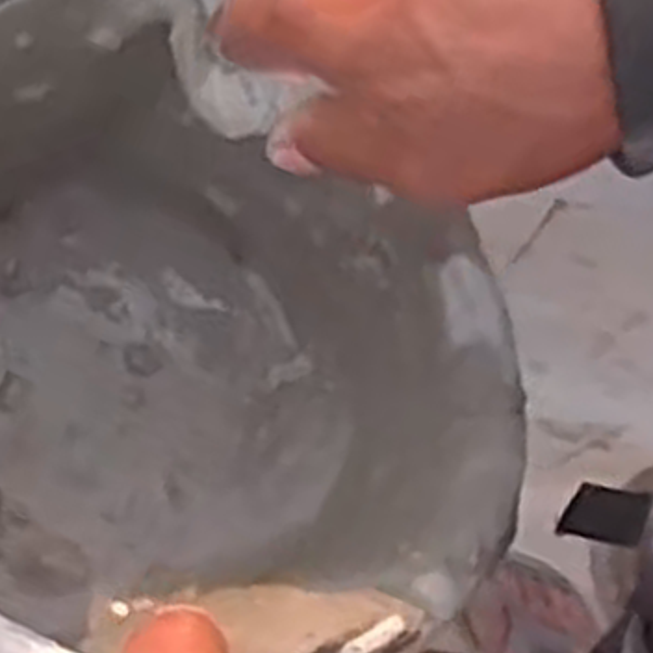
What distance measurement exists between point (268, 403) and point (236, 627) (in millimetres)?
130

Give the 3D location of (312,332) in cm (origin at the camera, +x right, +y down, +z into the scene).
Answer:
(-0.5, 0.2, 51.4)

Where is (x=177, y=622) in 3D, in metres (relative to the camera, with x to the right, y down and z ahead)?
(-0.035, 0.070, 0.350)

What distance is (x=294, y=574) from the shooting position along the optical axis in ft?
1.516

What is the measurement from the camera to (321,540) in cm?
46.6

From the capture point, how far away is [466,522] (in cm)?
43.4

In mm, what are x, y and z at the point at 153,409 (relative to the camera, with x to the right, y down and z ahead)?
(-59, 28, 500)

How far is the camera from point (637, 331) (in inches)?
42.56

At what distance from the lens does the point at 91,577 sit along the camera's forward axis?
1.587 ft

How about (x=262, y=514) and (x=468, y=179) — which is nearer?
(x=468, y=179)

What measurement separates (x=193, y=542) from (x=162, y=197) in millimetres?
124

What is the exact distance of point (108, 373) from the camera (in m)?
0.502

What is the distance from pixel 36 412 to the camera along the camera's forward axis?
0.493 meters

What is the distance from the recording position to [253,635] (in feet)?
1.282

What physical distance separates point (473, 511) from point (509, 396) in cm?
4.8

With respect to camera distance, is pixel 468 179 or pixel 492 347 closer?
pixel 468 179

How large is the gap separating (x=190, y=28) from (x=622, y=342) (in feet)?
2.400

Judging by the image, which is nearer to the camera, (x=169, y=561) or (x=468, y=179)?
(x=468, y=179)

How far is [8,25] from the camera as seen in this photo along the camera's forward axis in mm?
418

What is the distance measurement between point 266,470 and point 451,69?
20.0 cm

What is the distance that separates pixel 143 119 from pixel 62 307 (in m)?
0.071
